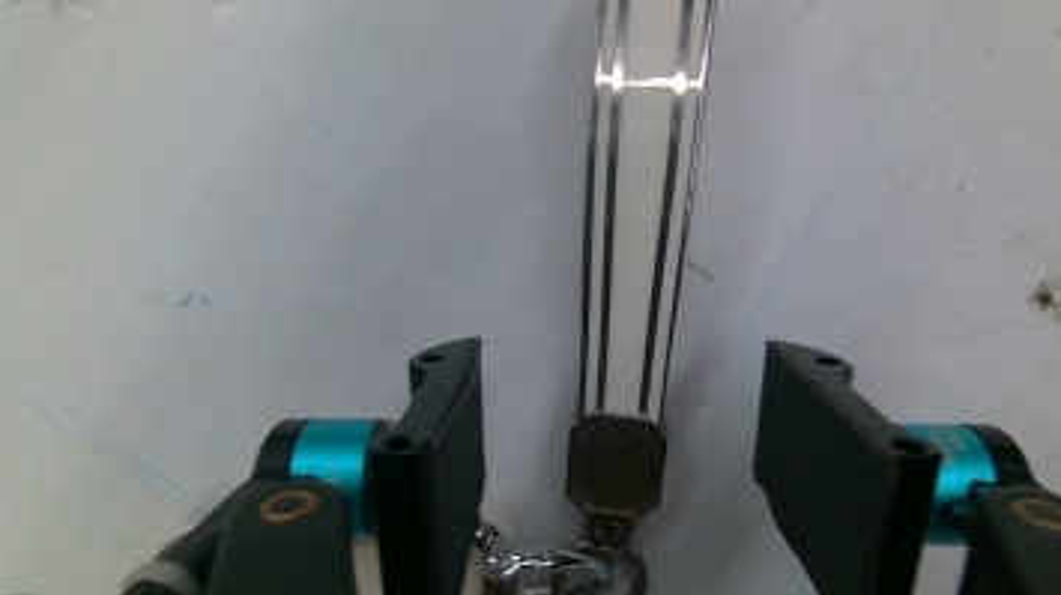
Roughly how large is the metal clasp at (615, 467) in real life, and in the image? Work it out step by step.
Physical size: about 1.6 cm
Opposite edges: (570, 463), (662, 472)
Size in the image = sqrt((662 - 570)^2 + (472 - 463)^2) = 92 px
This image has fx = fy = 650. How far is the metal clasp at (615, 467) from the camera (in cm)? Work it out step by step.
Distance = focal length * physical size / size in the image = 650 * 1.6 / 92 = 11.3 cm
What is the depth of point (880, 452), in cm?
6.7
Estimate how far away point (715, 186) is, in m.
0.113
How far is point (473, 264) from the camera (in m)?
0.119
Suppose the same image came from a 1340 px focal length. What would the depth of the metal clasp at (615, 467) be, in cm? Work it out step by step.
Distance = focal length * physical size / size in the image = 1340 * 1.6 / 92 = 23.3 cm
